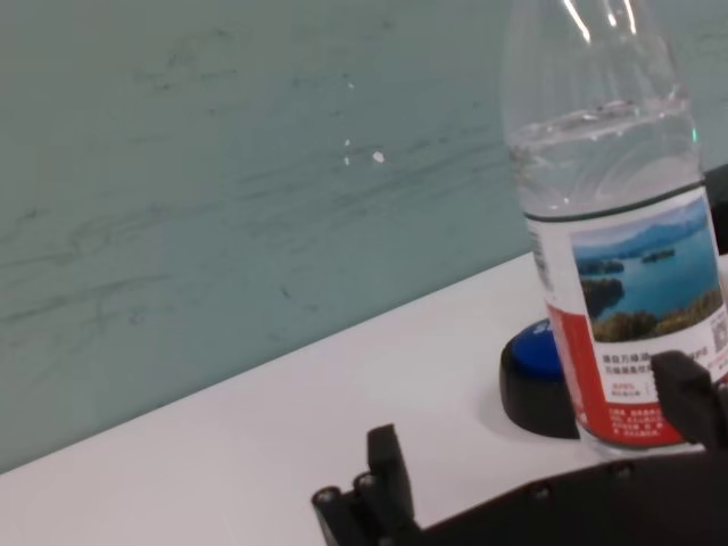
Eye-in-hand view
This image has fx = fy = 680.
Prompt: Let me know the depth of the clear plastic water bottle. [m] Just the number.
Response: 0.212

